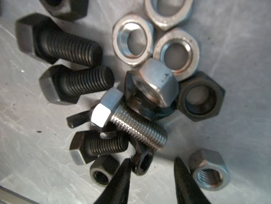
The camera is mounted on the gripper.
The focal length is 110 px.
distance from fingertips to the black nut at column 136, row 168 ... 1.7 centimetres
